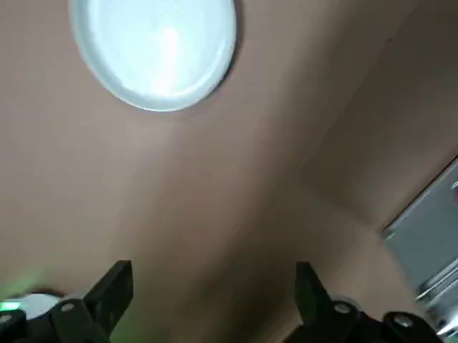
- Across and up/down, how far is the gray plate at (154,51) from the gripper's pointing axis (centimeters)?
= left: 8 / up: 17
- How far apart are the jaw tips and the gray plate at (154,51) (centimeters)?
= 27
